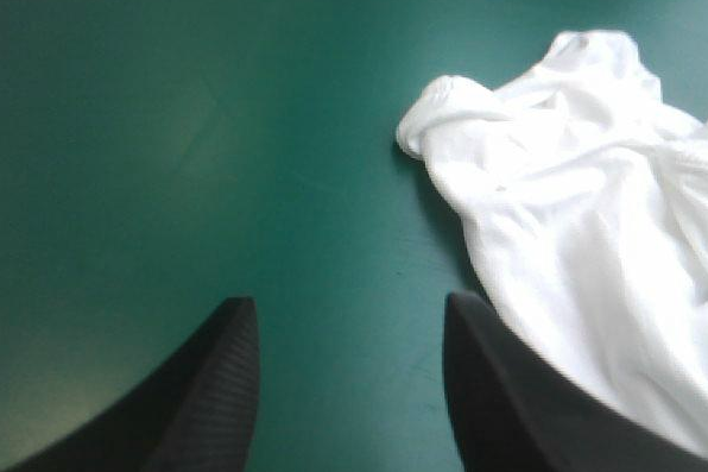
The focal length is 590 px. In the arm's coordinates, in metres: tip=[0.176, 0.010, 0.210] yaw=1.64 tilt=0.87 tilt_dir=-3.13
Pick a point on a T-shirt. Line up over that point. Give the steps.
T-shirt: pixel (589, 224)
Going straight down, the gripper lands at: (331, 426)
Gap right in the image ≈ 0.126 m
Gap up in the image ≈ 0.088 m
Image right, in the arm's axes = (cos(yaw), sin(yaw)) = (cos(1.64), sin(1.64)) = (-0.069, 0.998)
Image up, in the arm's axes = (-sin(yaw), cos(yaw)) = (-0.998, -0.069)
Move = gap right × image right + gap up × image up = 0.126 × (-0.069, 0.998) + 0.088 × (-0.998, -0.069) = (-0.097, 0.120) m
New position = tip + move = (0.176, 0.010) + (-0.097, 0.120) = (0.079, 0.130) m
Distance to move = √((-0.097)² + 0.120²) = 0.154 m
Lined up already (within 0.02 m)? 0.154 ≥ 0.02, so no
